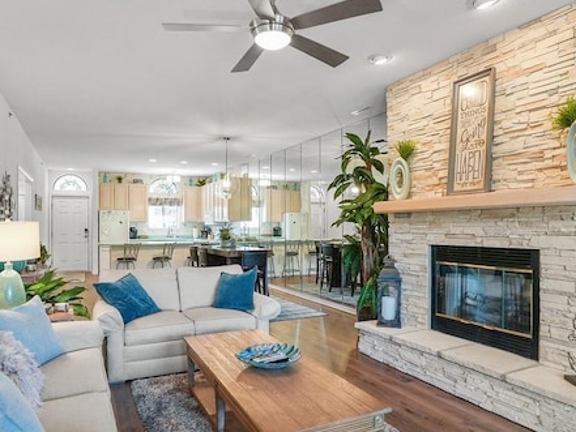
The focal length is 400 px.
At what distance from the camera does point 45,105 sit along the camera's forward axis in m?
4.64

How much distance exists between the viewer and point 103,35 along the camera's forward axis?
296cm

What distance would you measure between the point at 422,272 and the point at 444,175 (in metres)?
0.92

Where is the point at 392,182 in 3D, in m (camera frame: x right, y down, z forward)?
(1.05, -0.34, 4.14)

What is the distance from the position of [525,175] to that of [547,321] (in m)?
1.05

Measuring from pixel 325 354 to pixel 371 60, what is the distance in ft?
9.16

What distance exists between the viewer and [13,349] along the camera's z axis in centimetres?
182

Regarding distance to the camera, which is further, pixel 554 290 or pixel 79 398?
pixel 554 290

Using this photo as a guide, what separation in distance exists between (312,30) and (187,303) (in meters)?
2.68

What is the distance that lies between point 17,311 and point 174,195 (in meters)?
9.15

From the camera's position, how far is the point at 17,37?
9.58ft

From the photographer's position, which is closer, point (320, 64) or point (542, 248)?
point (542, 248)

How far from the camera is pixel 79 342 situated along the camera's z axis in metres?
2.66

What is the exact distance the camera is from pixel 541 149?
9.70 ft

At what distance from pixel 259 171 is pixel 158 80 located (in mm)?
5102

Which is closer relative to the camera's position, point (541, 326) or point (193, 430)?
point (193, 430)

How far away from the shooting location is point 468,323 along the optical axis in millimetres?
3480

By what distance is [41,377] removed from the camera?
196 cm

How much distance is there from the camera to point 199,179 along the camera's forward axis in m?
11.4

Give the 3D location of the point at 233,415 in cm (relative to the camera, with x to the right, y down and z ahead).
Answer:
(-37, 132, 264)

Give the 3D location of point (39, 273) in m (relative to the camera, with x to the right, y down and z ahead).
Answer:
(-2.83, 0.65, 4.47)

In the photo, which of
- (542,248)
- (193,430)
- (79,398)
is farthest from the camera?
(542,248)

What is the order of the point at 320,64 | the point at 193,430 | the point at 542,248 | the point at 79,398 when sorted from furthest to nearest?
the point at 320,64 → the point at 542,248 → the point at 193,430 → the point at 79,398
